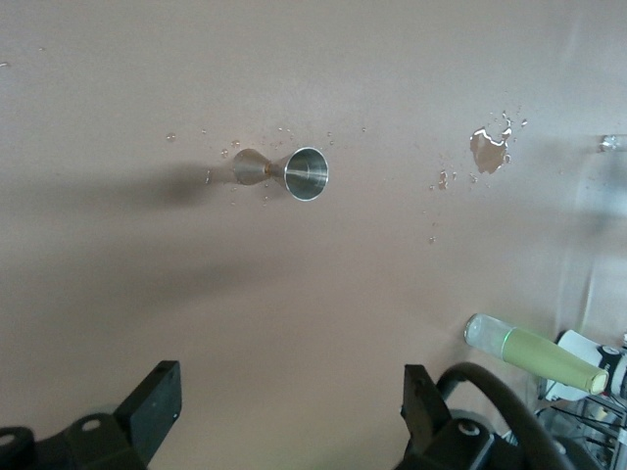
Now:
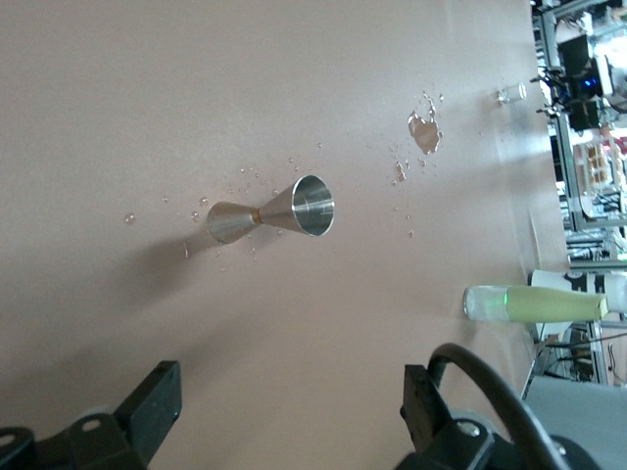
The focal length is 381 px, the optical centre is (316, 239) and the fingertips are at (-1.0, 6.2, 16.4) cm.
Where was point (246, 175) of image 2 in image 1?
[281, 134]
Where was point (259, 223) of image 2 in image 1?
[268, 175]
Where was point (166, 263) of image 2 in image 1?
[188, 181]
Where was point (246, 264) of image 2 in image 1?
[255, 207]
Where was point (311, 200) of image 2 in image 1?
[312, 169]
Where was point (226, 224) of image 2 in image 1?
[246, 168]
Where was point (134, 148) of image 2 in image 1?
[192, 83]
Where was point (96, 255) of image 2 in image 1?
[135, 156]
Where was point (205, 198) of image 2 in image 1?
[238, 141]
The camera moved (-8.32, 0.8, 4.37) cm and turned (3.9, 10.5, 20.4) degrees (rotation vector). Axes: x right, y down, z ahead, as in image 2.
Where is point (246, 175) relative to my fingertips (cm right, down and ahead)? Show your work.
In image 1: (281, 134)
Lens distortion: small
With the camera's turn undone = (281, 134) rotated by (-3.9, -10.5, -20.4) degrees = (180, 189)
Parallax in x = 180 - 246 = -66 px
Pixels from centre = 180 - 316 = -136 px
Depth = (focal length * move right - pixels from centre * move ahead) / parallax = (381 * (-8.32) - (-136) * 4.37) / (-66) = (-3169.92 - (-594.32)) / (-66) = -2575.6 / (-66) = 39.0 cm
Right of the camera = (x - centre x) * depth / focal length = (246 - 316) * 39.0 / 381 = -7.2 cm
Down from the camera = (y - centre y) * depth / focal length = (175 - 239) * 39.0 / 381 = -6.6 cm
Offset = (right, down, depth) - fingertips = (-7.2, -6.6, 39.0) - (-1.0, 6.2, 16.4) = (-6.2, -12.8, 22.6) cm
If I closed now, would that point be between the fingertips? no
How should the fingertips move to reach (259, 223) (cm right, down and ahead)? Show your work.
In image 1: (268, 175)
Lens distortion: small
With the camera's turn undone = (268, 175) rotated by (-3.9, -10.5, -20.4) degrees = (181, 233)
Parallax in x = 181 - 259 = -78 px
Pixels from centre = 181 - 316 = -135 px
Depth = (focal length * move right - pixels from centre * move ahead) / parallax = (381 * (-8.32) - (-135) * 4.37) / (-78) = (-3169.92 - (-589.95)) / (-78) = -2579.97 / (-78) = 33.1 cm
Right of the camera = (x - centre x) * depth / focal length = (259 - 316) * 33.1 / 381 = -5.0 cm
Down from the camera = (y - centre y) * depth / focal length = (223 - 239) * 33.1 / 381 = -1.4 cm
Offset = (right, down, depth) - fingertips = (-5.0, -1.4, 33.1) - (-1.0, 6.2, 16.4) = (-4.0, -7.6, 16.7) cm
If I closed now, would that point be between the fingertips? no
